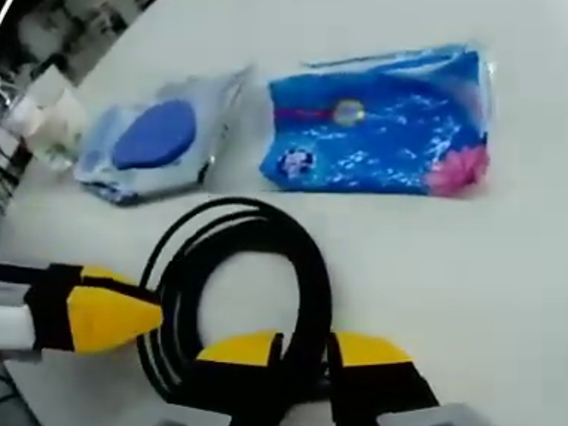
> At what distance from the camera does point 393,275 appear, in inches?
About 5.2 in.
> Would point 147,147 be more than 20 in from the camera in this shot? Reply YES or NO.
NO.
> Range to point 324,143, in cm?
About 17.7 cm.
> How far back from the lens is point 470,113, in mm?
About 135 mm.
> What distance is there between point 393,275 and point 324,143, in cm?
About 8.6 cm.
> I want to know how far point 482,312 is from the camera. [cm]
About 10.6 cm.
